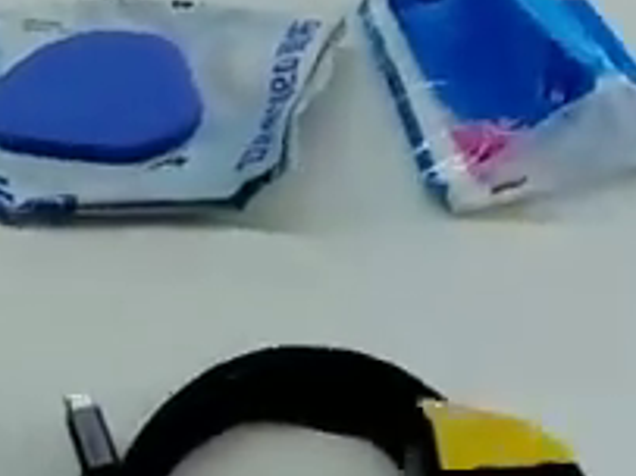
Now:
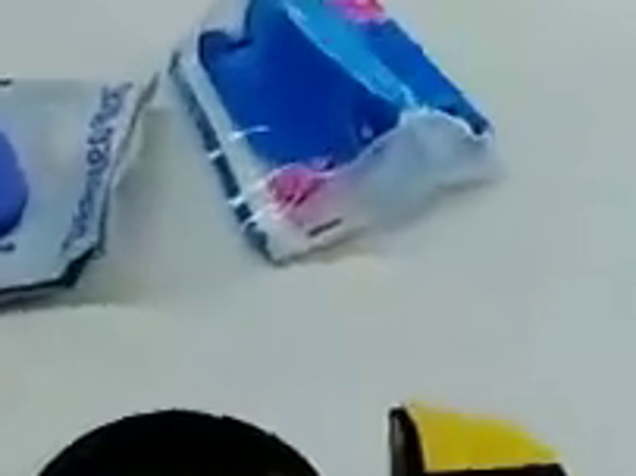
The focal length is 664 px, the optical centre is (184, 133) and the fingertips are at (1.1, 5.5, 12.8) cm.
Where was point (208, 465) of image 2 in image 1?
[347, 407]
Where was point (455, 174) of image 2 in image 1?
out of view
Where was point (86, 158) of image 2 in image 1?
[269, 85]
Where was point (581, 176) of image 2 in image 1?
out of view
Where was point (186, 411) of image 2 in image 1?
[339, 350]
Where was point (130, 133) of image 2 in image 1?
[316, 66]
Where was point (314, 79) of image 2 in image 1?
[506, 39]
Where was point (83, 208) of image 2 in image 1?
[263, 131]
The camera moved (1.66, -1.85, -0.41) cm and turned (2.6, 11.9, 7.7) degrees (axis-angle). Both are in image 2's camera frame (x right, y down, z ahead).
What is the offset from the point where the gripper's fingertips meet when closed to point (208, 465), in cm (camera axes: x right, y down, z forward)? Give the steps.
Same point in image 1: (347, 407)
Lens distortion: too large to triangulate
Depth ≈ 17.9 cm
Right of the camera ≈ 0.7 cm
Down from the camera ≈ 9.8 cm
Offset = (right, down, depth) − fingertips = (0.7, 9.8, 17.9) − (1.1, 5.5, 12.8) = (-0.4, 4.3, 5.1) cm
Between the fingers? no
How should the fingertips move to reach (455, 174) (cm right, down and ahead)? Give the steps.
Same point in image 1: out of view, so can't triangulate
Depth ≈ 23.3 cm
Right of the camera ≈ 10.1 cm
Down from the camera ≈ 1.5 cm
Offset = (right, down, depth) − fingertips = (10.1, 1.5, 23.3) − (1.1, 5.5, 12.8) = (9.0, -4.0, 10.5) cm
Between the fingers? no
